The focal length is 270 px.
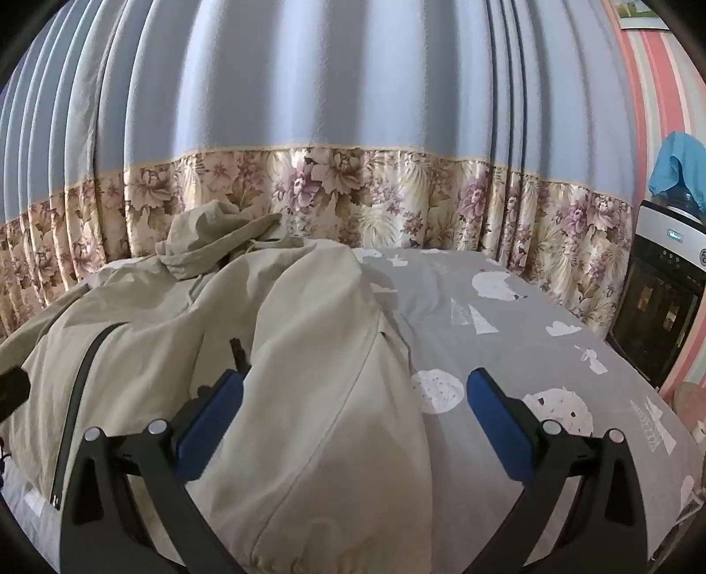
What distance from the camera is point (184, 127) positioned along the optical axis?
0.473 meters

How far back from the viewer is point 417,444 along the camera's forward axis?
145mm

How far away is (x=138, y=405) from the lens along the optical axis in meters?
0.129

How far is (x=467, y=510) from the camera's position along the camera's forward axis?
0.374ft

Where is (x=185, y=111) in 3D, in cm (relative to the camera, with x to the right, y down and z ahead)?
(-41.3, -43.7, 46.1)

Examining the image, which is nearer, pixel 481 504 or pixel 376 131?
pixel 481 504

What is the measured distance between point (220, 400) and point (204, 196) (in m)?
0.584

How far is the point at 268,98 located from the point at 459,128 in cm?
49.5

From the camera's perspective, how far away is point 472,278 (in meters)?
0.468

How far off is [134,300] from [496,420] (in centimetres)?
40.6

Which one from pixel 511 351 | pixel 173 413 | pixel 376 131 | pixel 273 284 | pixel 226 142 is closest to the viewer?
pixel 173 413

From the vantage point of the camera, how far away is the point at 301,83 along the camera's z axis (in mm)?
482

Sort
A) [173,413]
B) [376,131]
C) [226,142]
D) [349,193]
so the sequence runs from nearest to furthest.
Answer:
[173,413]
[226,142]
[376,131]
[349,193]

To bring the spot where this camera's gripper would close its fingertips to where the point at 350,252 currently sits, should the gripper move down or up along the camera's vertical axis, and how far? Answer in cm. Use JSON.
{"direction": "up", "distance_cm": 8.7}

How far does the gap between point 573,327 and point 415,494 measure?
358mm

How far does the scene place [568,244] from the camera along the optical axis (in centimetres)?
60.1

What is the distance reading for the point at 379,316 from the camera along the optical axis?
28.5cm

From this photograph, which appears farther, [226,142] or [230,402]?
[226,142]

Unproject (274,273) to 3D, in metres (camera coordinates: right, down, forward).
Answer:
(-0.103, -0.022, 0.342)

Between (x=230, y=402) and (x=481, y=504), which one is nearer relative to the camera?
(x=230, y=402)

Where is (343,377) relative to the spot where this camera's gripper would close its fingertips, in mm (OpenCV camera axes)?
(-9, 28, 65)

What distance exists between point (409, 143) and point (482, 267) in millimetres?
326

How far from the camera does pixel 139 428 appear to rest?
0.393 ft

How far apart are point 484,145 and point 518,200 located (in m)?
0.194

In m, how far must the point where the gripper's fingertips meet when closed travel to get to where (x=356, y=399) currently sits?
0.051

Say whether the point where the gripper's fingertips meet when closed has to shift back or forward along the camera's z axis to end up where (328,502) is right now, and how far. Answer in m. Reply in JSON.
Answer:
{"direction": "back", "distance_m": 0.034}

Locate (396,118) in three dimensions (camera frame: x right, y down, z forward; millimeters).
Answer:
(100, -406, 542)
